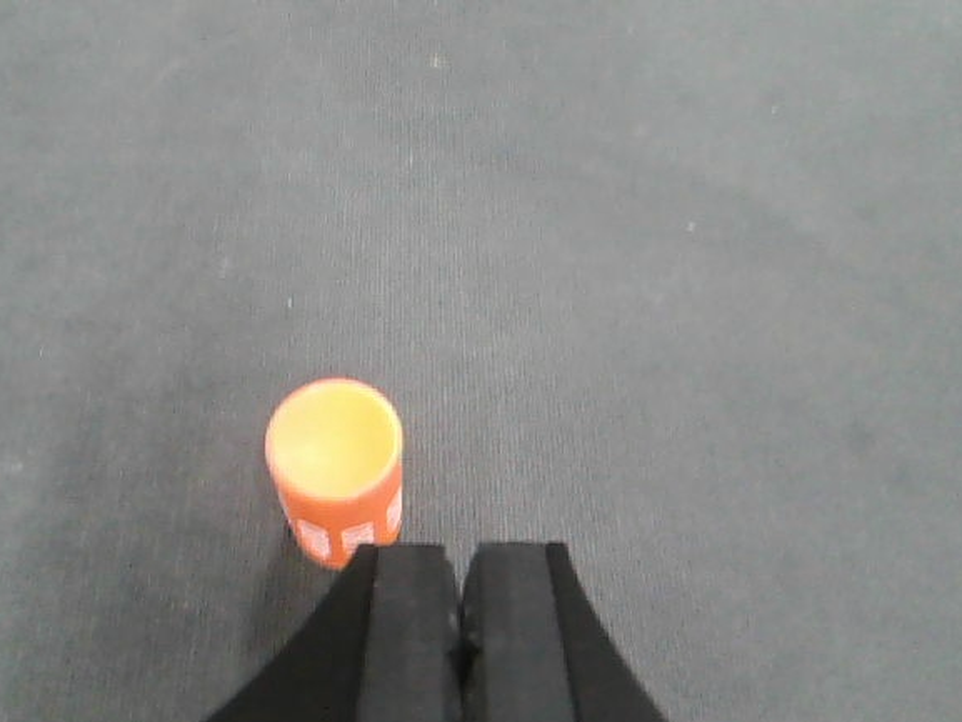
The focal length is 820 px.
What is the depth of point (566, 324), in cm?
38.6
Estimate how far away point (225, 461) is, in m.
0.348
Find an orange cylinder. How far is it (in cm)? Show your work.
Position in the image: (334, 437)
Opposite edges: (279, 492), (401, 447)
Span in pixels = sqrt((401 - 279)^2 + (492 - 447)^2) = 130 px
True span ≈ 4.2 cm
Depth = focal length * true span / span in pixels = 820 * 4.2 / 130 = 26.5 cm
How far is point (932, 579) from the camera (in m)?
0.332
